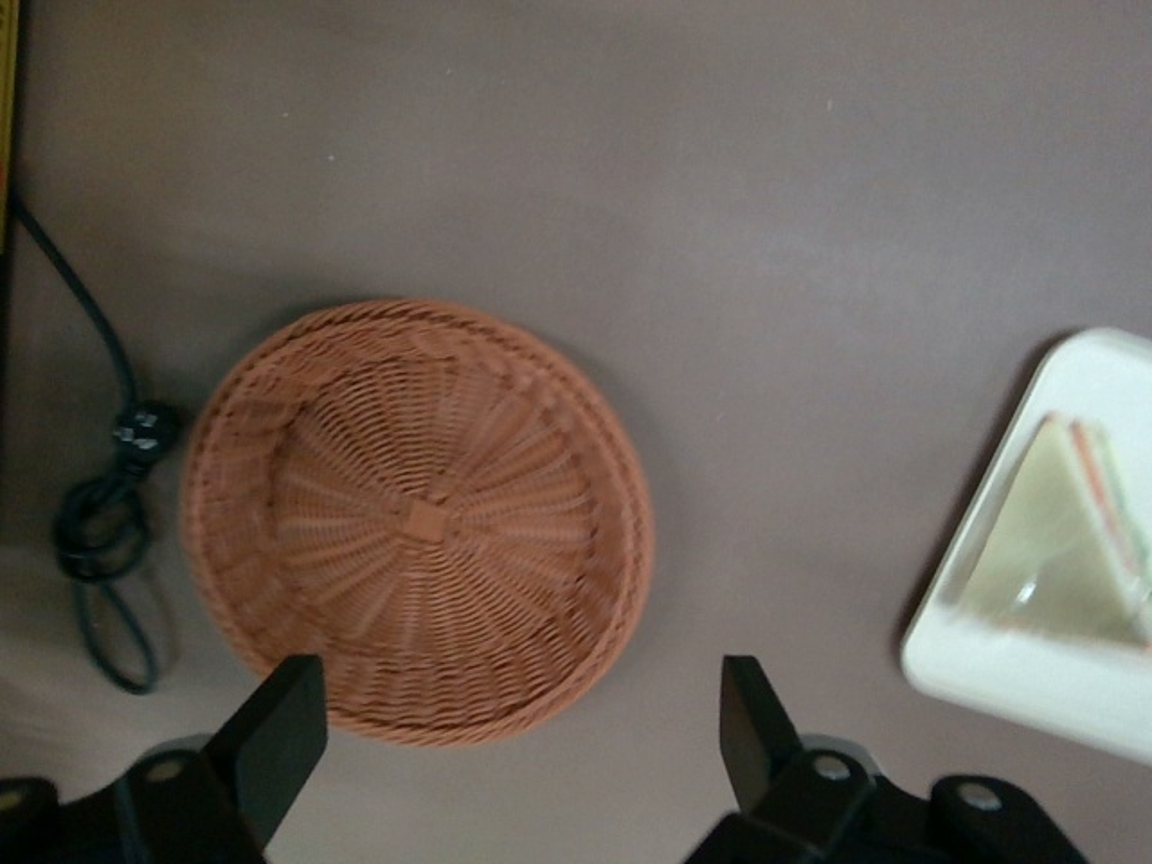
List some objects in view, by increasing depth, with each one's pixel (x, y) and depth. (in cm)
1. brown wicker basket: [427, 501], 46.2 cm
2. wrapped triangle sandwich: [1064, 555], 47.5 cm
3. black power cord: [101, 531], 48.7 cm
4. white tray: [1093, 693], 50.1 cm

